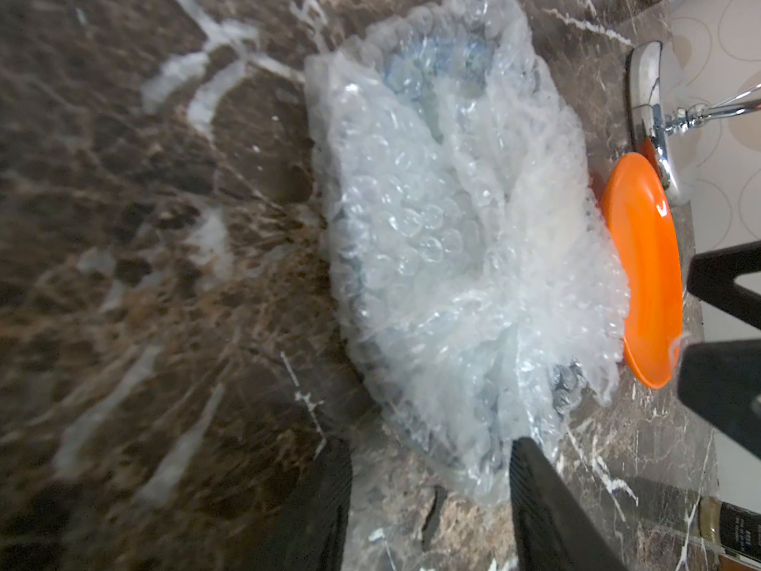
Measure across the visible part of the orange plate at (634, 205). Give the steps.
True span ≈ 15.0 cm
Opposite edges: (627, 154), (665, 384)
Span in the image = sqrt((665 - 627)^2 + (384 - 154)^2) = 233 px
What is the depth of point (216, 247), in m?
0.084
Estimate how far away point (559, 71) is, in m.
0.223
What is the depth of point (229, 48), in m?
0.090
